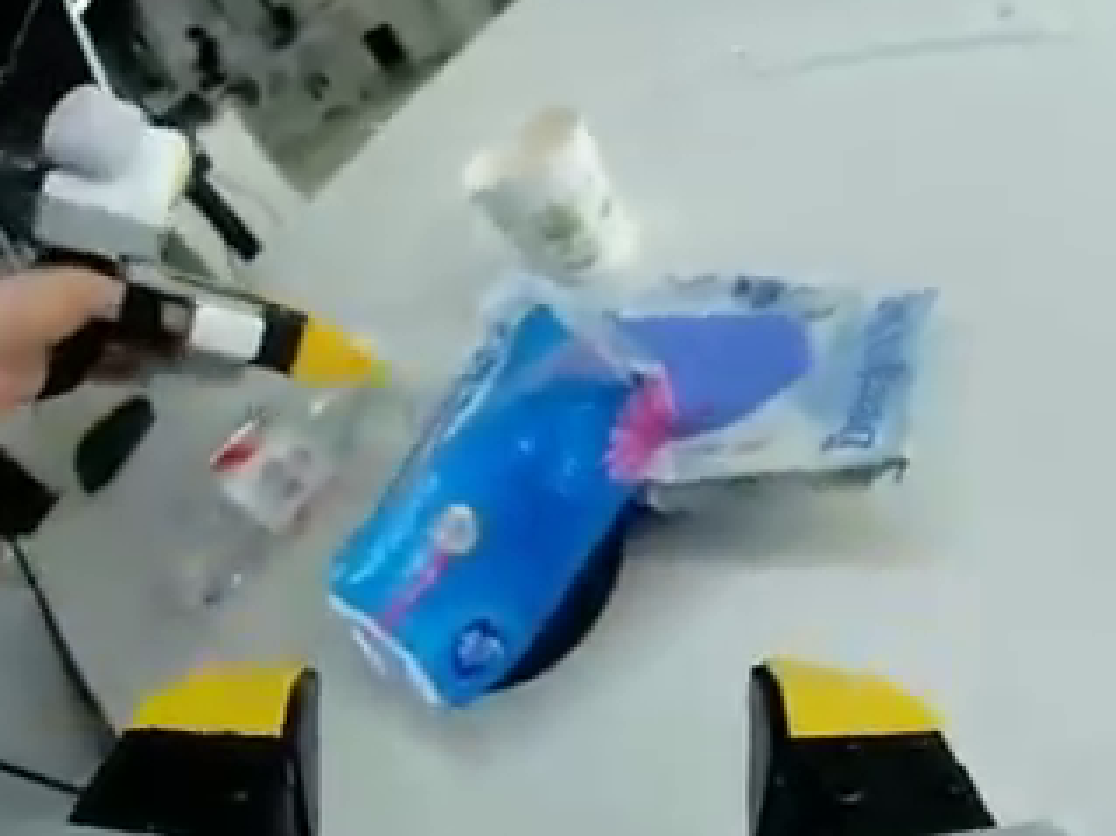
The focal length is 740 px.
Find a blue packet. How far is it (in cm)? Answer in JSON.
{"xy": [526, 466], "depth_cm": 26.1}
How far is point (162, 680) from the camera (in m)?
0.345
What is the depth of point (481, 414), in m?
0.268
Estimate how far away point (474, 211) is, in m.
0.557
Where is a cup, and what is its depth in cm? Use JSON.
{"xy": [540, 187], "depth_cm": 36.0}
